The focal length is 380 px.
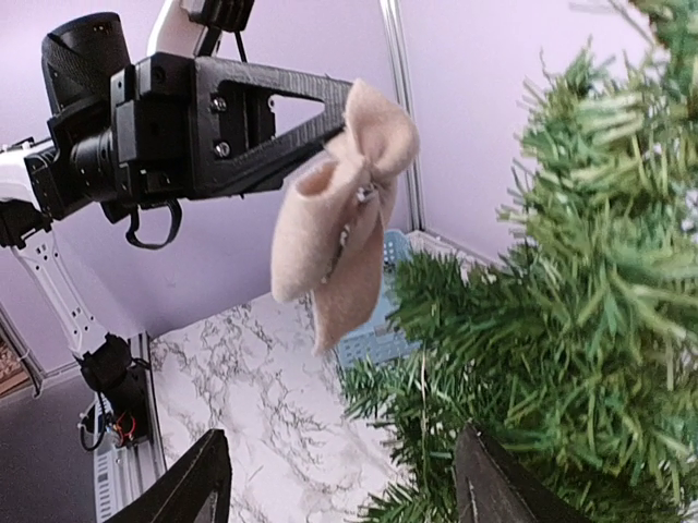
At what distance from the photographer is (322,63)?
2.430 ft

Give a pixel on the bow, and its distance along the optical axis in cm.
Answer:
[344,213], 12.5 cm

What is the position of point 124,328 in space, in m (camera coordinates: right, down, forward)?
(-0.475, 0.153, 0.728)

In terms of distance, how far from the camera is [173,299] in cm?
76.7

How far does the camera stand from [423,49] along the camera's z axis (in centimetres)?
73.4

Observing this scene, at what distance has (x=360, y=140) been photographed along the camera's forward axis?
0.446 ft

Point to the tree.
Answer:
(567, 327)

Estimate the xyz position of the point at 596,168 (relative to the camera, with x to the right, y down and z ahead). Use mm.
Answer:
(83, -29, 100)

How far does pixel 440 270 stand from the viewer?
172 millimetres

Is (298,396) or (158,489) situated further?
(298,396)

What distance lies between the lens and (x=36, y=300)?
1.968 feet

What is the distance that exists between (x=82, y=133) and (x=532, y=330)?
0.287m

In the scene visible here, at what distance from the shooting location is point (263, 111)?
17.3 cm

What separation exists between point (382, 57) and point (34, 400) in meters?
1.110

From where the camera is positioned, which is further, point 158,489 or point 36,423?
point 36,423

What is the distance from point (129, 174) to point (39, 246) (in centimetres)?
39.8

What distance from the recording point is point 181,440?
1.594 ft

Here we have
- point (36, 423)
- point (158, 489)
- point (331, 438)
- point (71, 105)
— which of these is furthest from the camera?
point (36, 423)

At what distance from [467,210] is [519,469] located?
0.807m
